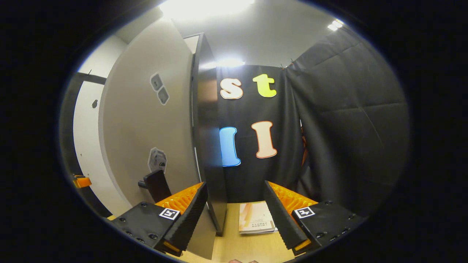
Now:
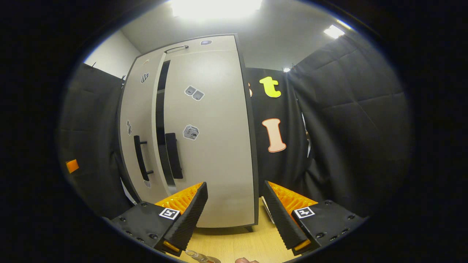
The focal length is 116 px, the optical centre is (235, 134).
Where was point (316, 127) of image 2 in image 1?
[312, 131]
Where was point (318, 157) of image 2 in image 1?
[311, 166]
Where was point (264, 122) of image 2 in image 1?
[253, 125]
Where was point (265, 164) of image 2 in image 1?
[252, 171]
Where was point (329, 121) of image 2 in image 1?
[327, 128]
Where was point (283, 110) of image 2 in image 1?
[277, 112]
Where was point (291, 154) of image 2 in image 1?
[283, 160]
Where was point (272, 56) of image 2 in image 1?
[270, 51]
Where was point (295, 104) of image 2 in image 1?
[293, 105]
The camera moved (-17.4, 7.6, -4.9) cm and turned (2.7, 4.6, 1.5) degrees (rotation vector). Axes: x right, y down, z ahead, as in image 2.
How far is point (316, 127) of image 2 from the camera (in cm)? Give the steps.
Same point in image 1: (312, 131)
Lens distortion: too large to triangulate
Depth by eye: about 80.3 cm
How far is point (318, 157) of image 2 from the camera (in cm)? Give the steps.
Same point in image 1: (311, 166)
Lens distortion: too large to triangulate
Depth by eye: about 79.9 cm
